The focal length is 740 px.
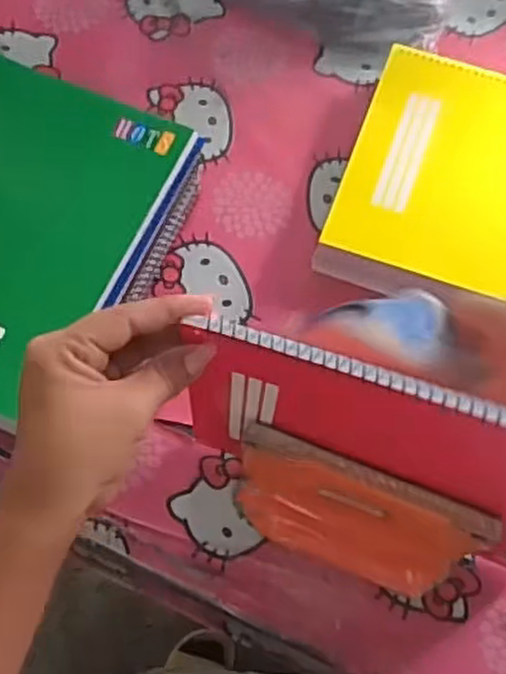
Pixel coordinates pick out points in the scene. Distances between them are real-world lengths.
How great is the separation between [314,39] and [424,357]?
0.376 meters

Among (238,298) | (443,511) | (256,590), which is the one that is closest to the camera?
(443,511)

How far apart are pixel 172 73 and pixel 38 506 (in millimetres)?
474

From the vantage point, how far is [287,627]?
0.487 meters

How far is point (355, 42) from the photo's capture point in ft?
2.214

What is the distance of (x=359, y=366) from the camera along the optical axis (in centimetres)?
34.3

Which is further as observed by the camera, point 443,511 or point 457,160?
point 457,160

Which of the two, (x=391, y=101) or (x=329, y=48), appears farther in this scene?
(x=329, y=48)

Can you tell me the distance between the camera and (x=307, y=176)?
2.092 ft

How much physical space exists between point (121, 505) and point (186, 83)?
1.246 ft

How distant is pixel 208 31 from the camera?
69.9 centimetres

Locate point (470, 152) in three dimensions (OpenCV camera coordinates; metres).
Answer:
(0.169, -0.142, 0.597)

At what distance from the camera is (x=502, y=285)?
56.4 centimetres

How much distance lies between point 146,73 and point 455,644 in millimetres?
534

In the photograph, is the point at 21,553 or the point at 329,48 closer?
the point at 21,553

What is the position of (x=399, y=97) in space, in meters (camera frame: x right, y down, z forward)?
(0.119, -0.193, 0.625)

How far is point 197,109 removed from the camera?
0.662 m

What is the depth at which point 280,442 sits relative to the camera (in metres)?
0.430

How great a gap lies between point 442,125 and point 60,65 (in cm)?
33.9

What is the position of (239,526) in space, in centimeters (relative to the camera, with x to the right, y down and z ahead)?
(-1.0, 13.7, 51.7)

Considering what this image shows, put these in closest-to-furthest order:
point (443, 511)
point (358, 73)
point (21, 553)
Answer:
point (21, 553) < point (443, 511) < point (358, 73)

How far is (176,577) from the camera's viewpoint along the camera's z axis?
0.501m

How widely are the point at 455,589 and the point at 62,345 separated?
33.3 centimetres
